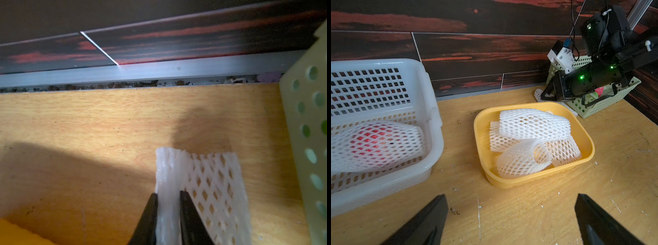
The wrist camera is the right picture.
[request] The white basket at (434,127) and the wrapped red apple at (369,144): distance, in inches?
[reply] 3.9 in.
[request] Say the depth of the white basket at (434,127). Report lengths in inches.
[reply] 8.5 in.
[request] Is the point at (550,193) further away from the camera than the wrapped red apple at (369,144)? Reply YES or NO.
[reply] YES.
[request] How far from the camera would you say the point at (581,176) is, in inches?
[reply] 11.6 in.
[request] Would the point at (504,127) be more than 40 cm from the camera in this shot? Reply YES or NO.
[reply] NO.
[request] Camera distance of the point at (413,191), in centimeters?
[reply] 25.4 cm.
